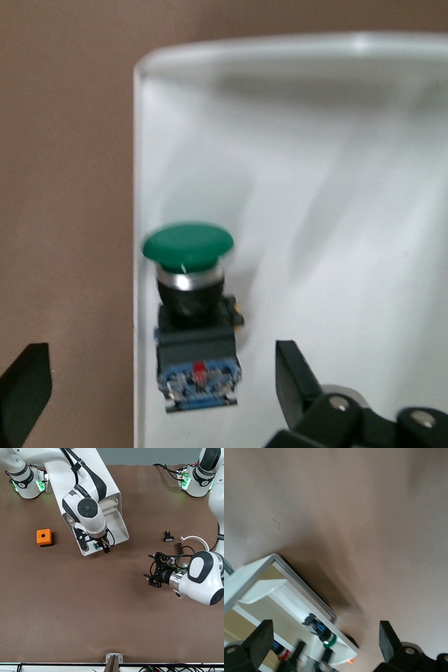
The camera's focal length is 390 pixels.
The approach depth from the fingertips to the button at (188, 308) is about 4.9 cm.
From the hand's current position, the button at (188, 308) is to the right.
